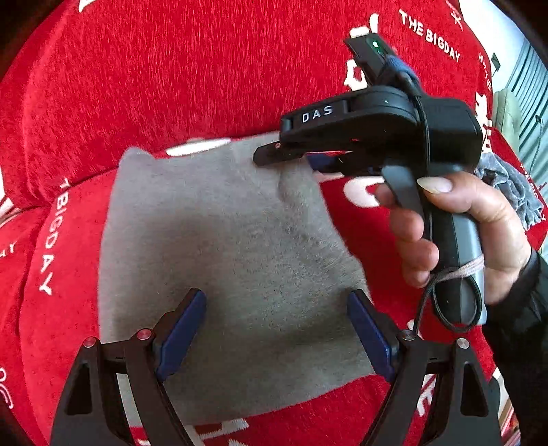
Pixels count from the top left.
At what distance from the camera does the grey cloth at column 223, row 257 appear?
0.144 metres
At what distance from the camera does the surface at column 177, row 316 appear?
0.084 metres
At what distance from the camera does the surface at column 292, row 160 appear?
0.181 metres
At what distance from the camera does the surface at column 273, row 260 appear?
0.141 metres
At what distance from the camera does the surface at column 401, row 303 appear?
0.171 metres
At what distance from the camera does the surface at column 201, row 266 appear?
0.139 metres
